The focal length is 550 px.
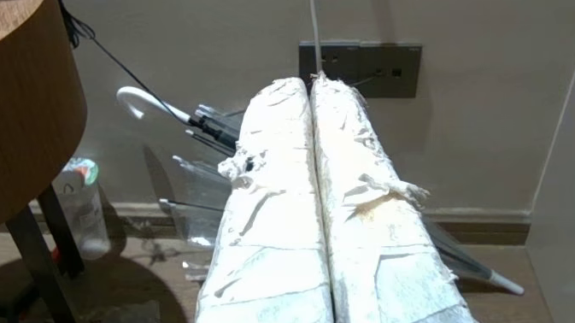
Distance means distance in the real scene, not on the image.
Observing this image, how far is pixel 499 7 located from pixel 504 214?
403mm

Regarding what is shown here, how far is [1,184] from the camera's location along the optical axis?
1.555 feet

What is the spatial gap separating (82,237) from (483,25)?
0.756m

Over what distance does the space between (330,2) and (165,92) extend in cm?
29.5

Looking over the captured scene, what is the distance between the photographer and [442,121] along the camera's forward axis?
86.5 centimetres

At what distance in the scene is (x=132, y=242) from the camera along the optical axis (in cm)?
105.5

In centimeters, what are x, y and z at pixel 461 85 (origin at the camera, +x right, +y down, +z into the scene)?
(25.5, -11.1, 81.6)

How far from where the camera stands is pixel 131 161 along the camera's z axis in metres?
0.970

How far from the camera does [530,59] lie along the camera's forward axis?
780 millimetres

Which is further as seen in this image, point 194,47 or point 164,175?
point 164,175

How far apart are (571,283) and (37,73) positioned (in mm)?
758

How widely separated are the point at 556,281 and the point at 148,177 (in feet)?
2.278

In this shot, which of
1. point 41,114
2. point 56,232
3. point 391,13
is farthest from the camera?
point 56,232

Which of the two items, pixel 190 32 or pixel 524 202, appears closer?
pixel 190 32

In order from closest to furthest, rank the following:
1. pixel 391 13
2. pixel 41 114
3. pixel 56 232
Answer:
pixel 41 114
pixel 391 13
pixel 56 232

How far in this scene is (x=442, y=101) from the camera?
2.745 feet

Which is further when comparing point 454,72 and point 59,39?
point 454,72

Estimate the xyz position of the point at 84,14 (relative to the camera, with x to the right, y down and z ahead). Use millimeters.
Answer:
(-292, -211, 765)

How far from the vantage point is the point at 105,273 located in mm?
997

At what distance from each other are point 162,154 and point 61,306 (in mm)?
367

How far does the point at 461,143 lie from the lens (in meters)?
0.890

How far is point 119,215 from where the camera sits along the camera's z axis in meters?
1.048

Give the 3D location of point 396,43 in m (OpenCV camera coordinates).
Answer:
(0.153, -0.166, 0.774)
